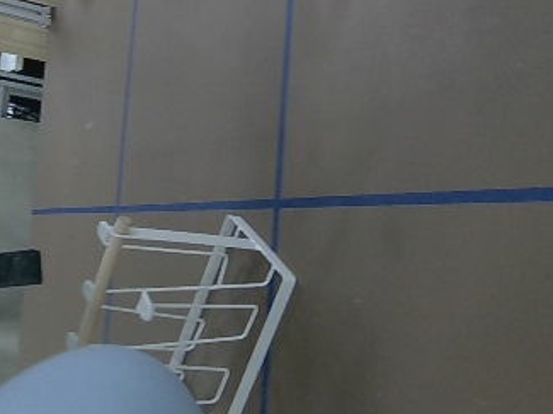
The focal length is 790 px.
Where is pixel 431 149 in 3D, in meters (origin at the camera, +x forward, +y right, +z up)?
(0.691, 0.130, 0.050)

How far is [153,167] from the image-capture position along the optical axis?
1.168 m

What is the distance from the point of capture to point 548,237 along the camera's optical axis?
58.6cm

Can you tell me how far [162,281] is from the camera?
3.618 ft

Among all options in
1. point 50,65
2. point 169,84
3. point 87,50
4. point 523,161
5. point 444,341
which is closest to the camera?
point 523,161

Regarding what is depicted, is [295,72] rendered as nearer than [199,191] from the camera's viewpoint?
Yes

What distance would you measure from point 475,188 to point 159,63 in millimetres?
664

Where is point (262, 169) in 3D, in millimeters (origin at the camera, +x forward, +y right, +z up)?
(910, -16, 43)

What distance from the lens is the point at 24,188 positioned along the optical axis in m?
1.973

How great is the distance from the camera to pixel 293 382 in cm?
82.3

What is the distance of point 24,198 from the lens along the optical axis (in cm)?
197.1

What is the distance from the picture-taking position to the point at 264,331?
2.792ft

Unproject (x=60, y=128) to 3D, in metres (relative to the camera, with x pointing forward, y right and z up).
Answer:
(1.581, -0.446, 0.162)

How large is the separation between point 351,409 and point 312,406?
60 millimetres

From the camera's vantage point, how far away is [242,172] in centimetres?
94.6

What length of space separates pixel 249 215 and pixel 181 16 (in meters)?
0.372

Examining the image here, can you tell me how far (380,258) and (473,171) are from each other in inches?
5.03

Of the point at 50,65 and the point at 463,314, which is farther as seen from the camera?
the point at 50,65

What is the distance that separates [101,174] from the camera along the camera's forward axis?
135.5cm

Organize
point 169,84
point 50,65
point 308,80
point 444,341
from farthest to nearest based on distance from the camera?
point 50,65
point 169,84
point 308,80
point 444,341

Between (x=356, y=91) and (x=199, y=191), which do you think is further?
(x=199, y=191)

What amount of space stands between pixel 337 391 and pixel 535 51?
1.165 feet

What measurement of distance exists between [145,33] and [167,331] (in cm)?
48.3
